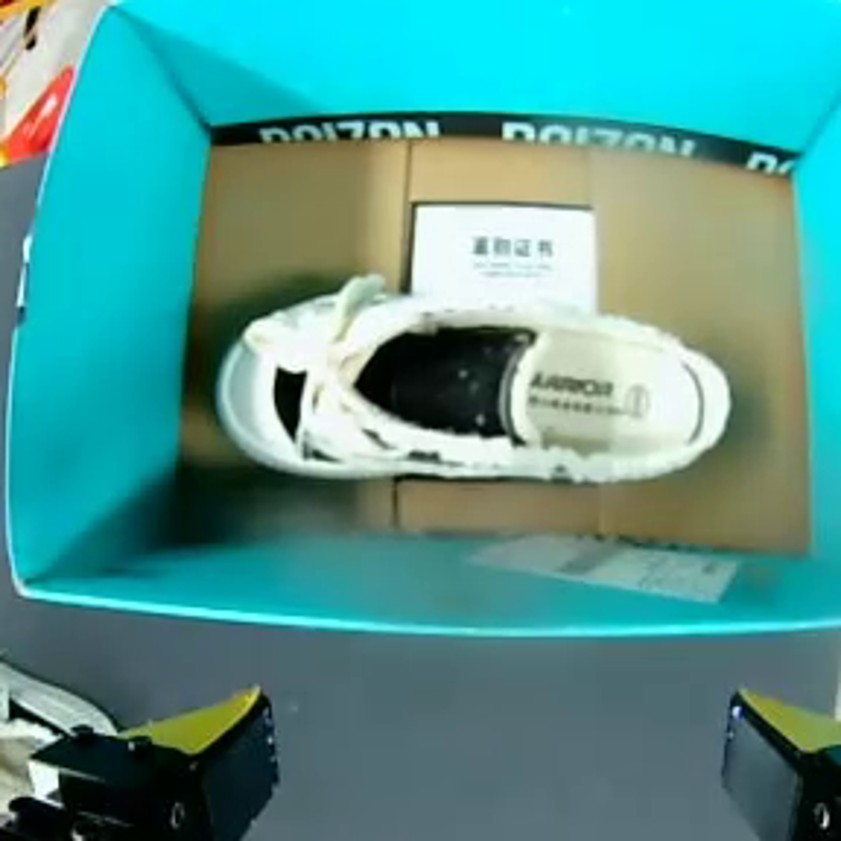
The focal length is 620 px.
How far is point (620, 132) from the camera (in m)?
0.322
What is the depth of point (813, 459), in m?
0.339
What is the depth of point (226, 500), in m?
0.340
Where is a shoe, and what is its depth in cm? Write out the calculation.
Pixel: (363, 381)
Opposite edges: (472, 476), (474, 304)
Size in pixels = sqrt((474 - 472)**2 + (476 - 304)**2) = 172 px
Actual size ~ 7.7 cm
Depth = focal length * actual size / size in pixels = 620 * 7.7 / 172 = 27.8 cm
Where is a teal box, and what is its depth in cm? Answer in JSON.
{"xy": [194, 59], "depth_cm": 24.6}
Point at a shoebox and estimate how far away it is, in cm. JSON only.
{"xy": [240, 167], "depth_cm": 33.5}
